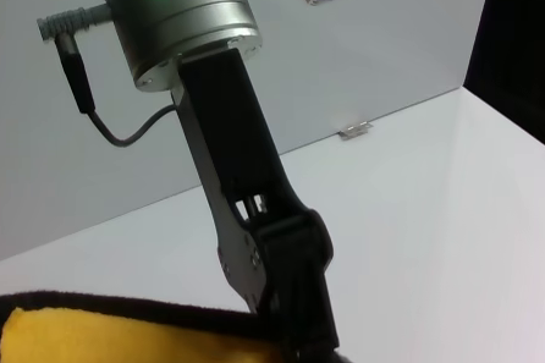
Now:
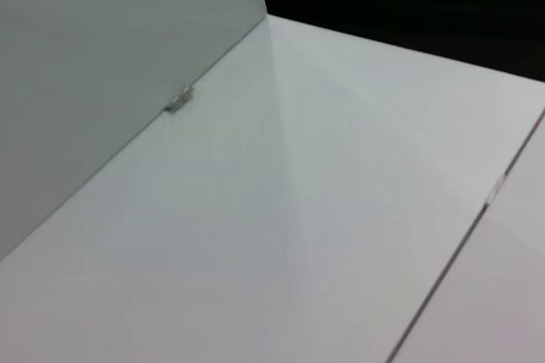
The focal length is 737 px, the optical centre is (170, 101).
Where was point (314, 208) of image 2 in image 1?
[455, 284]
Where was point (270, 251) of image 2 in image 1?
[403, 304]
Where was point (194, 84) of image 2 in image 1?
[372, 122]
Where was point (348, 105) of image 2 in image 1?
[516, 205]
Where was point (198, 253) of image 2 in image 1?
[334, 276]
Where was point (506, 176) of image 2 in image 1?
out of view
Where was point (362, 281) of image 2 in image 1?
out of view
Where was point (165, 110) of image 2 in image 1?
[338, 134]
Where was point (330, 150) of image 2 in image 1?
[486, 239]
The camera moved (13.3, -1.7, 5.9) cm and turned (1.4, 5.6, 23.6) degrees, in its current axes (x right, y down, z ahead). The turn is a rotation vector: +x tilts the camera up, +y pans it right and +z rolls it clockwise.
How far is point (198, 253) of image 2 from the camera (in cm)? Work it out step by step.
In image 1: (334, 276)
Lens distortion: small
Corrected for the turn = (334, 276) rotated by (-1.4, -5.6, -23.6) degrees = (321, 226)
Disparity in x = 321 - 198 = 123 px
Pixels from centre = 321 - 170 = 151 px
Depth = (focal length × move right - pixels from centre × move ahead) / disparity = (737 × 13.3 - 151 × 5.9) / 123 = (9802.1 - 890.9) / 123 = 8911.2 / 123 = 72.4 cm
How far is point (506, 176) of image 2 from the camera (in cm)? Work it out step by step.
In image 1: out of view, so can't triangulate
Depth by eye ≈ 72.5 cm
